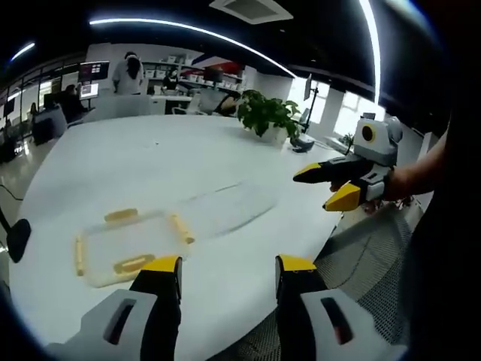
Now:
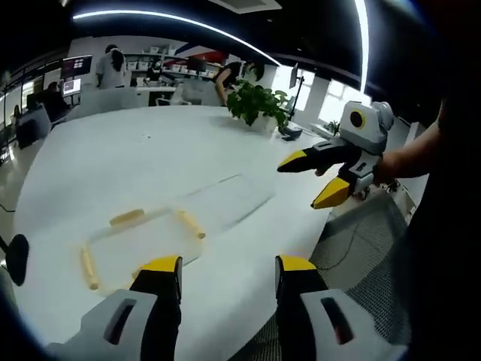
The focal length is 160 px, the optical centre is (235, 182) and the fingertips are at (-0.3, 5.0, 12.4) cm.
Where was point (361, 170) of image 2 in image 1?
[372, 178]
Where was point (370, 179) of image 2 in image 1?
[381, 187]
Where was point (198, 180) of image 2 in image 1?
[199, 187]
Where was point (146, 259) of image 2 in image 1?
[134, 255]
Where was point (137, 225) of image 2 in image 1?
[129, 224]
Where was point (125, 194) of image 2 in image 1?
[125, 195]
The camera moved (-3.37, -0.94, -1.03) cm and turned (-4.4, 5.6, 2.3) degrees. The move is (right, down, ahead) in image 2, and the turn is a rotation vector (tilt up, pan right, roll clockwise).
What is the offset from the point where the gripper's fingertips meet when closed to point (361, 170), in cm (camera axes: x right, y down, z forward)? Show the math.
Match in image 1: (372, 178)
Lens distortion: too large to triangulate
Estimated depth ≈ 15.5 cm
Right of the camera ≈ 16.2 cm
Down from the camera ≈ -1.5 cm
Offset = (right, down, depth) − fingertips = (16.2, -1.5, 15.5) − (-0.3, 5.0, 12.4) = (16.5, -6.5, 3.1) cm
Between the fingers? no
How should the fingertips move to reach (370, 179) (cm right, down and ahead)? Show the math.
Match in image 1: (381, 187)
Lens distortion: too large to triangulate
Estimated depth ≈ 15.2 cm
Right of the camera ≈ 17.8 cm
Down from the camera ≈ -0.4 cm
Offset = (right, down, depth) − fingertips = (17.8, -0.4, 15.2) − (-0.3, 5.0, 12.4) = (18.1, -5.4, 2.8) cm
Between the fingers? no
